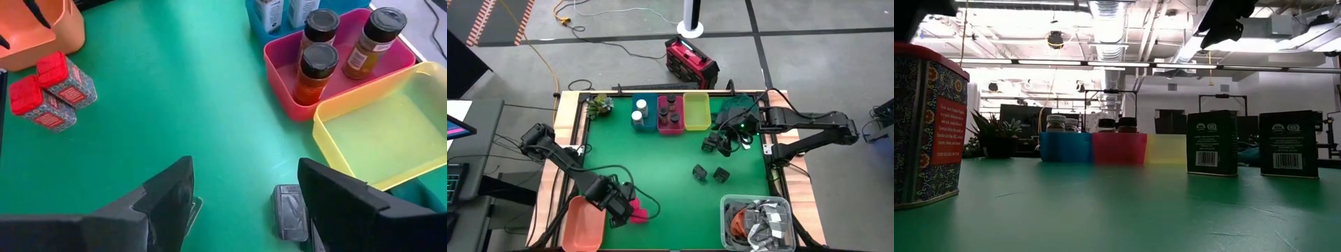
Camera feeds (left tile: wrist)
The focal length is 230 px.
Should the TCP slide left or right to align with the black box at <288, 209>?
right
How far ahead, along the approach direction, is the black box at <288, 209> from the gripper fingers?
10.0 centimetres
